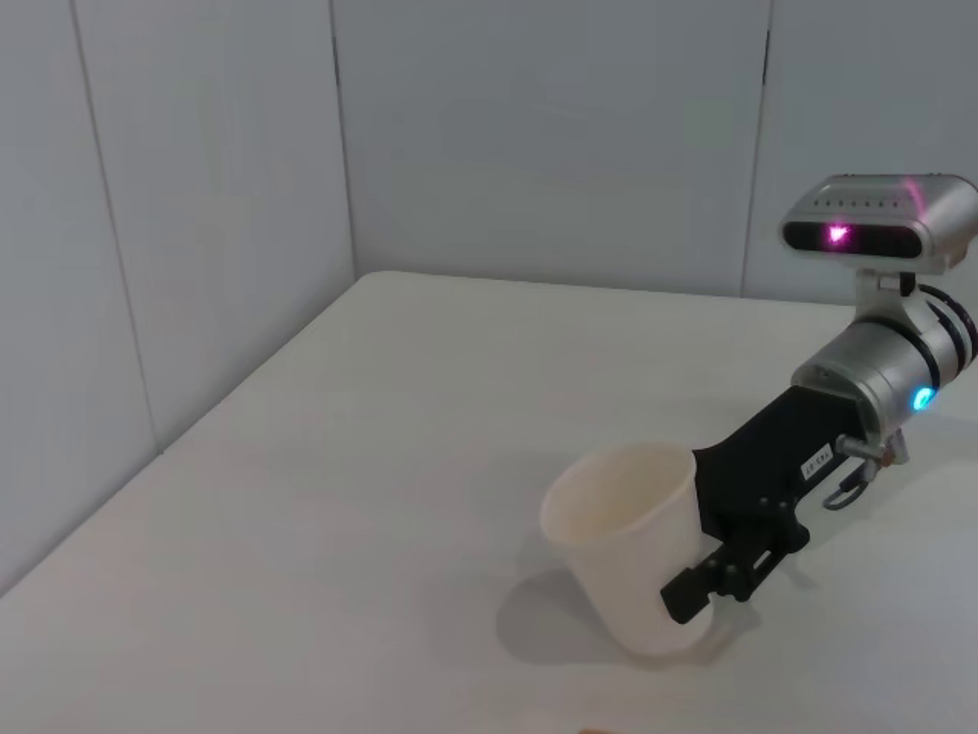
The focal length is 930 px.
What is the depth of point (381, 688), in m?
0.435
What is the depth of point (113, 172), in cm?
56.5
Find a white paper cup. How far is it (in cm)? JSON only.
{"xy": [619, 516], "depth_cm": 45.7}
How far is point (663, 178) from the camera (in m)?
0.850
